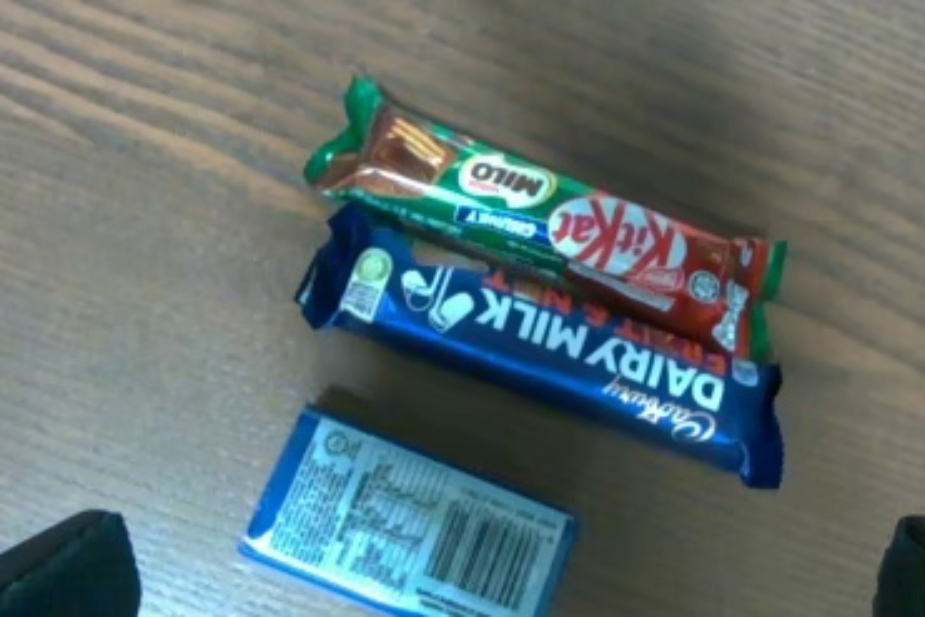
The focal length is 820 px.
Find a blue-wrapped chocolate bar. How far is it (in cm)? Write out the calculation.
Pixel: (507, 329)
Opposite edges: (313, 258), (777, 427)
Size in pixels = √((777 − 313)² + (427 − 258)²) = 494 px
True size ≈ 13.7 cm
Distance from the camera = focal length × true size ÷ size in pixels = 820 × 13.7 ÷ 494 = 22.7 cm
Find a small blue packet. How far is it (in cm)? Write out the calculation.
Pixel: (379, 522)
Opposite edges: (271, 478), (553, 596)
Size in pixels = √((553 − 271)² + (596 − 478)²) = 306 px
True size ≈ 7.5 cm
Distance from the camera = focal length × true size ÷ size in pixels = 820 × 7.5 ÷ 306 = 20.1 cm
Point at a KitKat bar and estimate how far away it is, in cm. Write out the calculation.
Pixel: (685, 279)
Opposite edges: (340, 134), (762, 301)
Size in pixels = √((762 − 340)² + (301 − 134)²) = 454 px
True size ≈ 13.1 cm
Distance from the camera = focal length × true size ÷ size in pixels = 820 × 13.1 ÷ 454 = 23.7 cm
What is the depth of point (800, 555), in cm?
23.8
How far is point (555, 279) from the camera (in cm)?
23.5
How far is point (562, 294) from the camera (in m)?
0.230
